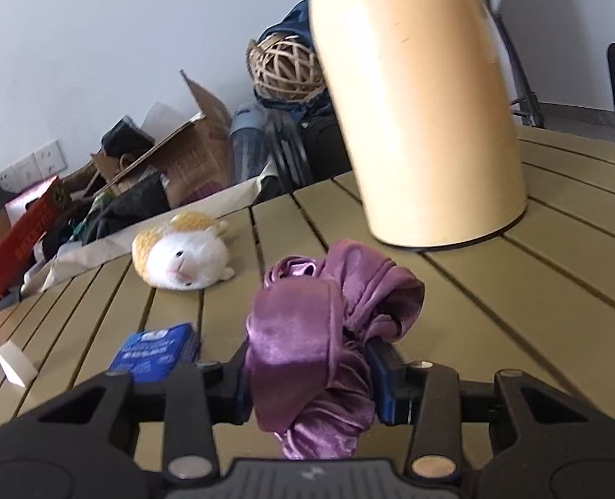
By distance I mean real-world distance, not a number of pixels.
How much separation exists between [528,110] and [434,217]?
831 mm

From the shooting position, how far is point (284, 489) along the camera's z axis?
0.169 ft

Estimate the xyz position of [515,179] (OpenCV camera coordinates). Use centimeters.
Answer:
(15.9, -5.3, 28.7)

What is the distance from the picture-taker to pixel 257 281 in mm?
349

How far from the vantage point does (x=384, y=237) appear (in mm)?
329

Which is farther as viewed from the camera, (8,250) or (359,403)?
(8,250)

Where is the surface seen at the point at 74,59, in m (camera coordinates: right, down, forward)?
(-0.642, -0.522, 0.921)

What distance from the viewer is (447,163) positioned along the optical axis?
0.879ft

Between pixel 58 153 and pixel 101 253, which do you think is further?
pixel 58 153

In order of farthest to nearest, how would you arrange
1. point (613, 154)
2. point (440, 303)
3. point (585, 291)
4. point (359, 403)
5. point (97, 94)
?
point (97, 94) > point (613, 154) > point (440, 303) > point (585, 291) > point (359, 403)

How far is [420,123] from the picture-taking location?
0.855 feet

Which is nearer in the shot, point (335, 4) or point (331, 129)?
point (335, 4)

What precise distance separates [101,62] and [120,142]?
294 mm

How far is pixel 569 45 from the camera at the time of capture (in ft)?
5.74

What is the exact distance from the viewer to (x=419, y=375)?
96 mm

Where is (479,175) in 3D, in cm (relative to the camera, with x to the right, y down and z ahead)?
(12.1, -5.2, 27.1)

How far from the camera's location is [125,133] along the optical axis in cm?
87.4

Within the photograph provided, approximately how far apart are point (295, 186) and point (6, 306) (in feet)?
1.83

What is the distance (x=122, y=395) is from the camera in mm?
79

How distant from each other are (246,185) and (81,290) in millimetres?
288

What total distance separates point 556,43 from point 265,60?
6.248 ft

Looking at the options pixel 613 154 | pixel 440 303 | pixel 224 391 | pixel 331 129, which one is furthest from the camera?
pixel 331 129
